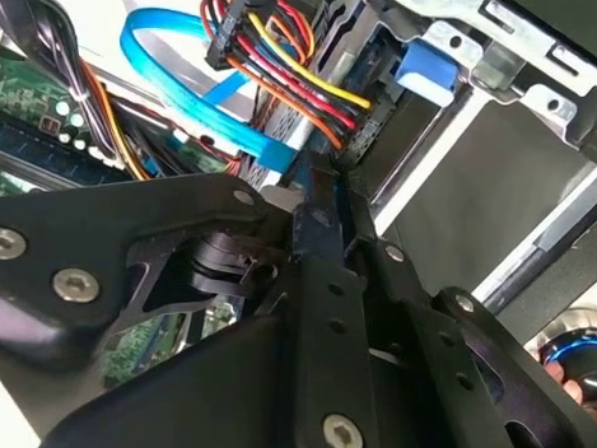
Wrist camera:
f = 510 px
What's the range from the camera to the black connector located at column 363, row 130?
15.5 cm.

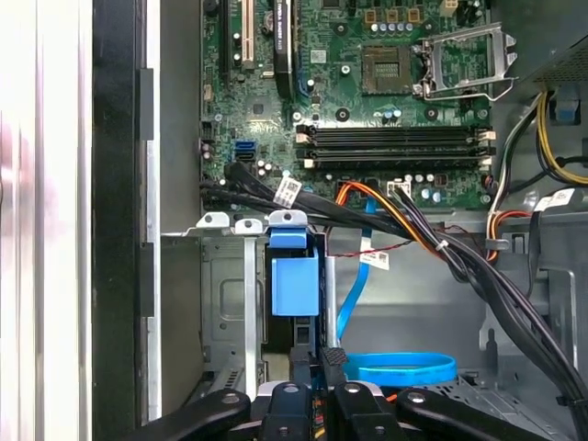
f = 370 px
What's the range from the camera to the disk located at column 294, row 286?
16.6 cm.

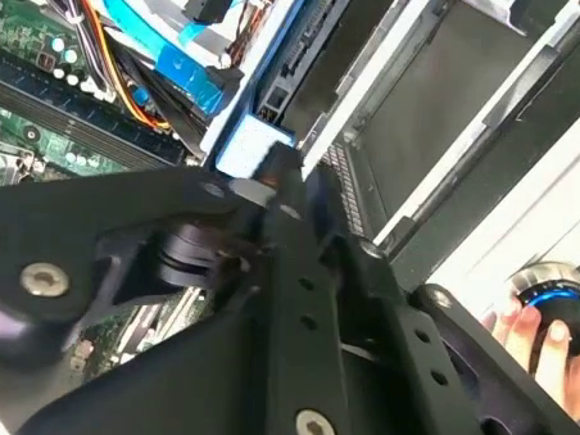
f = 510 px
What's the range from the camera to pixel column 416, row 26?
32.2 cm.

